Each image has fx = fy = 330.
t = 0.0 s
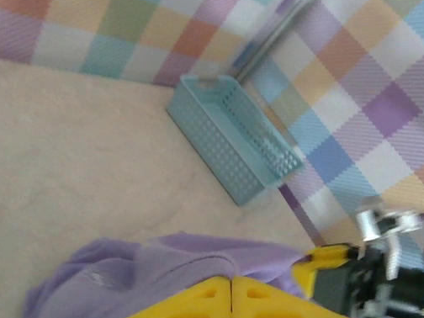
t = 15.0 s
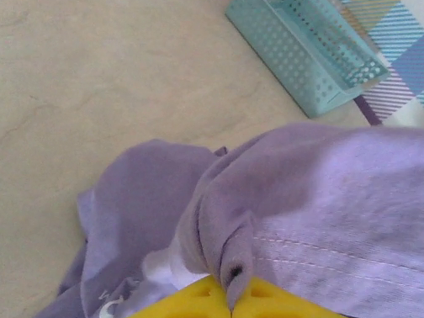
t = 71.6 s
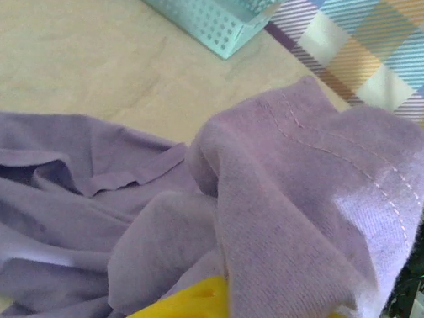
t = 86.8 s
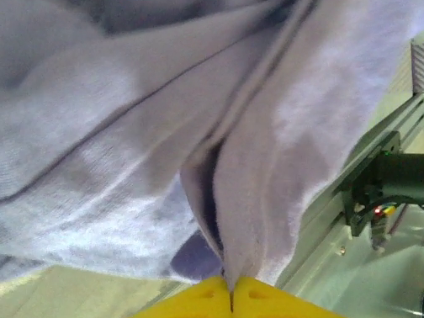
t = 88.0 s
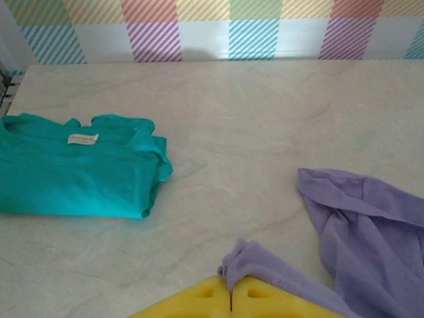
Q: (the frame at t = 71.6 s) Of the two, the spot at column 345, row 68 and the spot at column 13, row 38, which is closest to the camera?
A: spot at column 13, row 38
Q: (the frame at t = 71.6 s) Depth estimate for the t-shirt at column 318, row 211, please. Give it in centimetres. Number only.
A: 7.3
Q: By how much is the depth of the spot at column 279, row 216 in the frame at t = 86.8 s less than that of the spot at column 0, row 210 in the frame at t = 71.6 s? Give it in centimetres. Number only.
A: 18.8
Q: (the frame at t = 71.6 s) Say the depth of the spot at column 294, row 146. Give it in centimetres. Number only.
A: 8.6
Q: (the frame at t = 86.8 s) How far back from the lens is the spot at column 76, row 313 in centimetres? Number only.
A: 14.2
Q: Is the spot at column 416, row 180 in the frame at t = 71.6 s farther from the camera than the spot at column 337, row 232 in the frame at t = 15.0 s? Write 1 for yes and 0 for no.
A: 0
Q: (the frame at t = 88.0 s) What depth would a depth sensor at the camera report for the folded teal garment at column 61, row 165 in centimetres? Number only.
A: 42.8
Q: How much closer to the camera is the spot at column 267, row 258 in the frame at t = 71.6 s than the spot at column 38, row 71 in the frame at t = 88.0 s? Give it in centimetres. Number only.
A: 55.1
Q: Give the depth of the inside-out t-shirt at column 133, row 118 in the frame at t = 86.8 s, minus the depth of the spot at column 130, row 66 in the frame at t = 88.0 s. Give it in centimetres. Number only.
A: -52.8
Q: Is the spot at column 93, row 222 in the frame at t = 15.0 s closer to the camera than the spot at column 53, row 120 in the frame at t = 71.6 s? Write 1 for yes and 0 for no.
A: 1
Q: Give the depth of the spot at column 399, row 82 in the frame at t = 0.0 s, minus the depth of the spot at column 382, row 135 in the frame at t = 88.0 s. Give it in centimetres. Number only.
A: 16.8
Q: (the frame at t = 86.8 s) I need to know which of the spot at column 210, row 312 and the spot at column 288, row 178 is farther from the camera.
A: spot at column 288, row 178
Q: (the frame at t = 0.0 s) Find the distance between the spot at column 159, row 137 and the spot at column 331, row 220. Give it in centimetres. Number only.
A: 46.0
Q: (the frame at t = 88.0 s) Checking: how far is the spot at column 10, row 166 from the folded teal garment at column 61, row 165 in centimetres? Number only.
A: 6.3
